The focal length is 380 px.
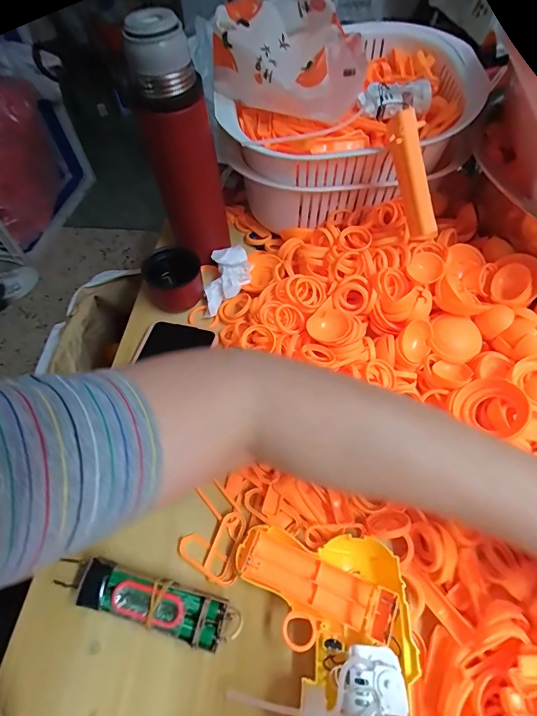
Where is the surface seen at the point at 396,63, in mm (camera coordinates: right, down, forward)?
(157, -363, 470)

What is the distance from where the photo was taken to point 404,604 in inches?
10.42

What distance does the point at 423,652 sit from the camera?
0.900 feet

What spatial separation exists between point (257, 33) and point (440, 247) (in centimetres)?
28.0

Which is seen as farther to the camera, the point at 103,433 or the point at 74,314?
the point at 74,314

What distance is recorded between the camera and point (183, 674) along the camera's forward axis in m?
0.272

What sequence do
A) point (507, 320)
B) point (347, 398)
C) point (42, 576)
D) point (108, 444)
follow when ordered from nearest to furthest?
point (108, 444)
point (347, 398)
point (42, 576)
point (507, 320)

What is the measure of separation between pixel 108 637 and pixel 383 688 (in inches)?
7.73

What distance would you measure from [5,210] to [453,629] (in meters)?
1.942

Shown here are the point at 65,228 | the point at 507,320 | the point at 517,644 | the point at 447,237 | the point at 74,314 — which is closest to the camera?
the point at 517,644

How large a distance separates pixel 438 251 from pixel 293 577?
346 millimetres

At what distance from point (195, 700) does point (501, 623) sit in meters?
0.217

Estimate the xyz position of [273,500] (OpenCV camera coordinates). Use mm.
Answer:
(4, 120, 320)

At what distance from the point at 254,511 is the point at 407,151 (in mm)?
345

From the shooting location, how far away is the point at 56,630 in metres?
0.284

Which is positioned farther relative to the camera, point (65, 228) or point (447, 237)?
point (65, 228)

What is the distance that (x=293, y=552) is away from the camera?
29.5 centimetres

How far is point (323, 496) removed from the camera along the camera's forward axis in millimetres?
321

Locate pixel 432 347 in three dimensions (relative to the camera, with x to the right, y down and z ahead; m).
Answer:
(0.165, -0.010, 0.382)

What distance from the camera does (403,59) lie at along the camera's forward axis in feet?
1.540

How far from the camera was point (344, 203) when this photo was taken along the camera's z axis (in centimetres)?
44.3

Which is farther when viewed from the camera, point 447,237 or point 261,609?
point 447,237

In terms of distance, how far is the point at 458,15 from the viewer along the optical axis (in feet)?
2.855
